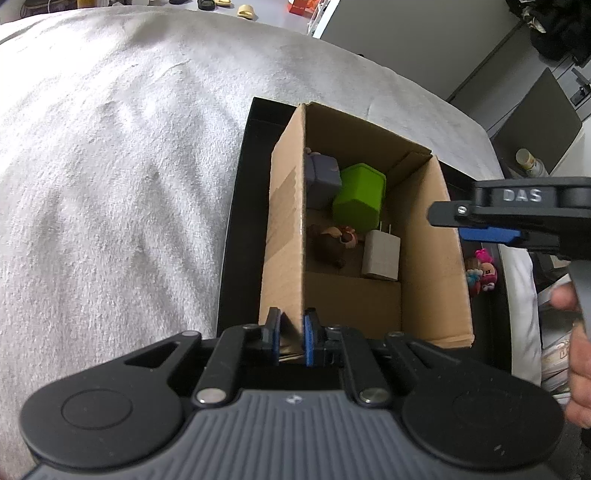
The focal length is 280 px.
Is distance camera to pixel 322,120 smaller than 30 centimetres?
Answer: yes
